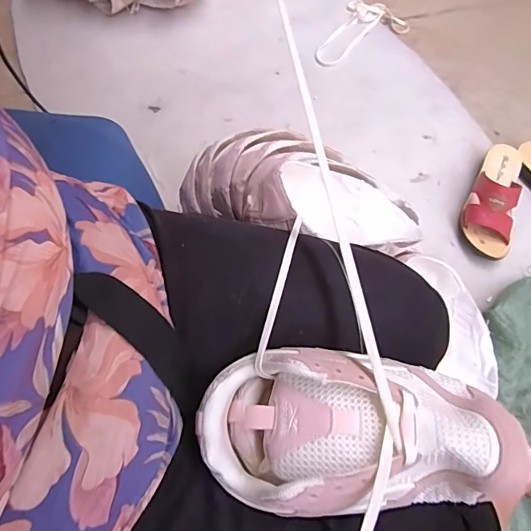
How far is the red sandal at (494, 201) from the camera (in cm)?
79.2
